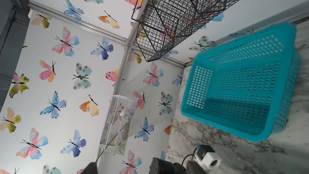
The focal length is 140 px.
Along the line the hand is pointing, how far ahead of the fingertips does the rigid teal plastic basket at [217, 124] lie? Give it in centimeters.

Close to 26.3 cm.

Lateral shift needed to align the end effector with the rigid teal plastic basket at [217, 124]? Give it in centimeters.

Roughly 23.0 cm to the right for the rigid teal plastic basket at [217, 124].

